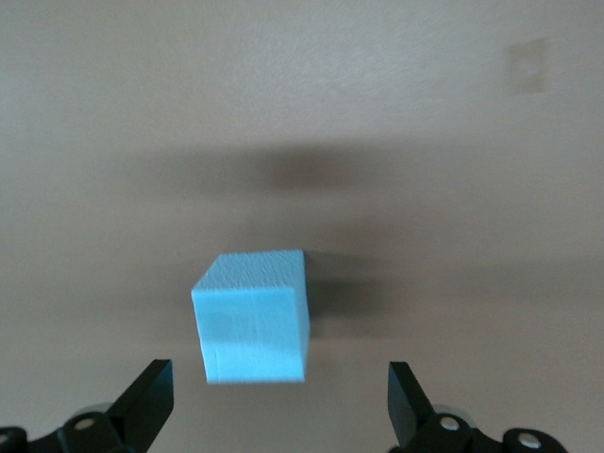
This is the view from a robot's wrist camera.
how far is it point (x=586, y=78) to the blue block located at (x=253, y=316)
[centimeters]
Around 24 cm.

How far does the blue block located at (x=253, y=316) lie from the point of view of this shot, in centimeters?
Around 21 cm.

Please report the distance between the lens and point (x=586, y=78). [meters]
Around 0.21 m.

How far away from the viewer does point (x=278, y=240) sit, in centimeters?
Around 26 cm.

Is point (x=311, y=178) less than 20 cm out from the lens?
No.

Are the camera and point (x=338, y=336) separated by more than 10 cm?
Yes.

